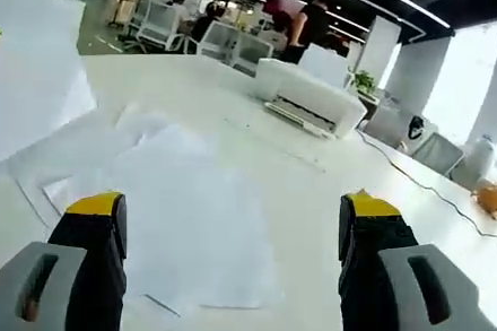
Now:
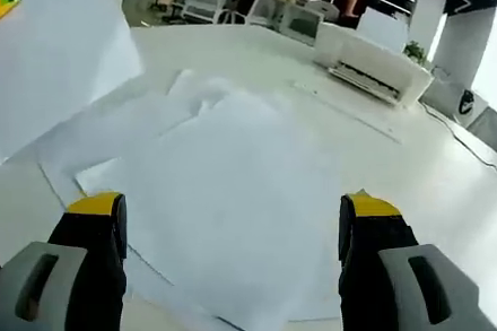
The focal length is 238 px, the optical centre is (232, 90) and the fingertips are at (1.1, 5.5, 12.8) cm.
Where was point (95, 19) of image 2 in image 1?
[59, 60]
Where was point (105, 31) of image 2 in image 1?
[67, 71]
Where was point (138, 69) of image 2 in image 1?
[92, 104]
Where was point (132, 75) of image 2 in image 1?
[87, 109]
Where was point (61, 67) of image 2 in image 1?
[33, 102]
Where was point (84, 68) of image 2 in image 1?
[50, 104]
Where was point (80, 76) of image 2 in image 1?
[48, 110]
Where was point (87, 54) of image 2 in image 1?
[53, 93]
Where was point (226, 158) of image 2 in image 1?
[159, 182]
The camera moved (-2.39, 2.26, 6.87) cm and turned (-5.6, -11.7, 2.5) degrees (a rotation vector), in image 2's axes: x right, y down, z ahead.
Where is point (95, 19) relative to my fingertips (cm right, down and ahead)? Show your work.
In image 1: (59, 60)
Lens distortion: too large to triangulate
Depth ≈ 20.1 cm
Right of the camera ≈ -13.6 cm
Down from the camera ≈ -7.0 cm
Offset = (right, down, depth) - fingertips = (-13.6, -7.0, 20.1) - (1.1, 5.5, 12.8) = (-14.7, -12.5, 7.3) cm
Between the fingers? no
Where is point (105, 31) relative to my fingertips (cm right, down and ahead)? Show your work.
In image 1: (67, 71)
Lens distortion: too large to triangulate
Depth ≈ 20.5 cm
Right of the camera ≈ -12.4 cm
Down from the camera ≈ -5.8 cm
Offset = (right, down, depth) - fingertips = (-12.4, -5.8, 20.5) - (1.1, 5.5, 12.8) = (-13.5, -11.3, 7.7) cm
Between the fingers? no
